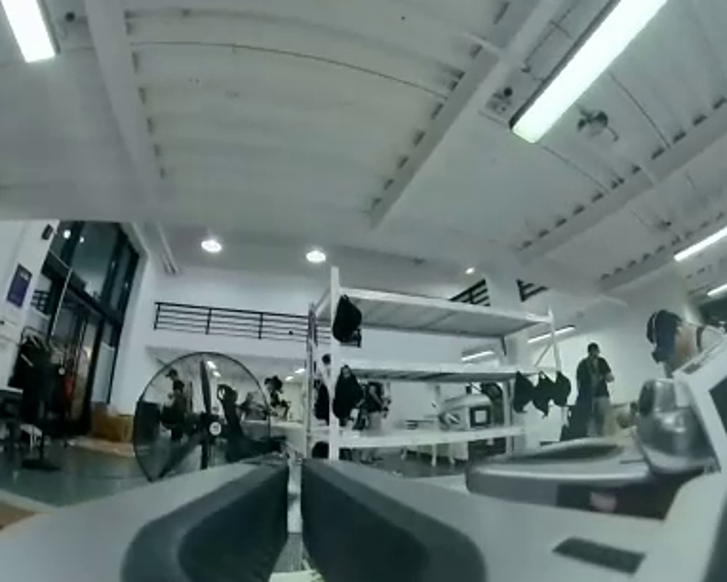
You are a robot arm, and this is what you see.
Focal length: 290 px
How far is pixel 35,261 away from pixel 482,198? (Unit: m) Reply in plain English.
Measured point to point, pixel 35,261 and pixel 482,198 are 4.91 meters apart.
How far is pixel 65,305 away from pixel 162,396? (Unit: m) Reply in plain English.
Measured point to point, pixel 65,305 and pixel 162,396 are 4.13 meters apart.
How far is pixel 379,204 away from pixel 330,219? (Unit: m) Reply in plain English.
Measured point to point, pixel 379,204 and pixel 330,219 are 0.45 meters apart.
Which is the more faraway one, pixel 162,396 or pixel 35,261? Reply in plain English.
Depth comparison of pixel 162,396 and pixel 35,261: the farther is pixel 35,261.
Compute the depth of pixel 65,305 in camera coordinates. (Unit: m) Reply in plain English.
From the lens, pixel 65,305 is about 2.96 meters away.
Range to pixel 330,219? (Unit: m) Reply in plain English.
The camera is separated from pixel 330,219 by 2.55 meters.
